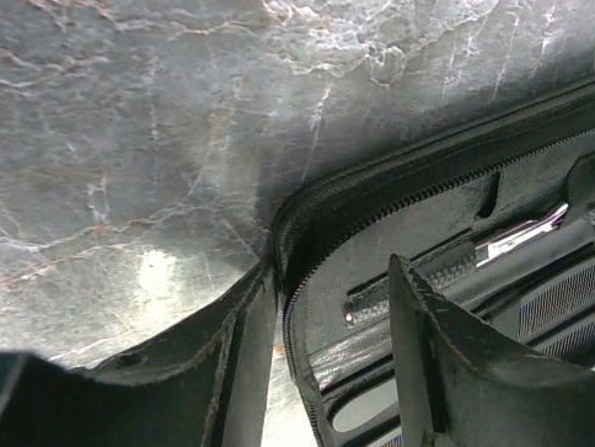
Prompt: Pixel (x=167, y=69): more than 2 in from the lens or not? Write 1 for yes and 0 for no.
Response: 1

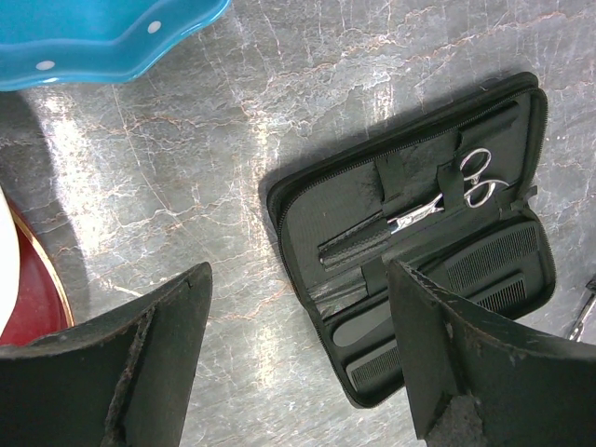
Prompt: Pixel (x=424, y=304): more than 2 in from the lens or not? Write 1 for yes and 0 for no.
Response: 1

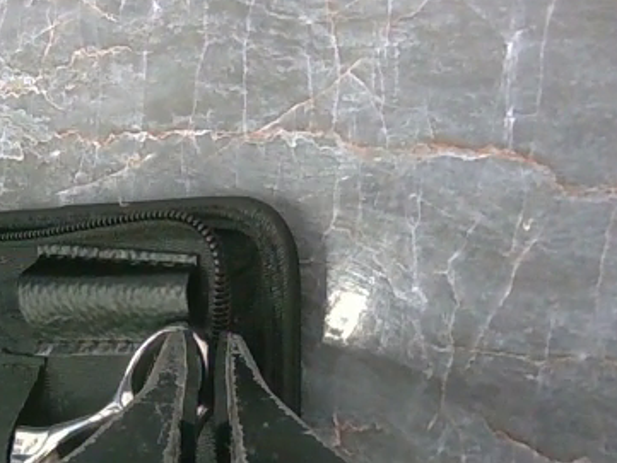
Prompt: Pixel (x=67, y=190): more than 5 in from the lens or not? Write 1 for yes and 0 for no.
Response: 1

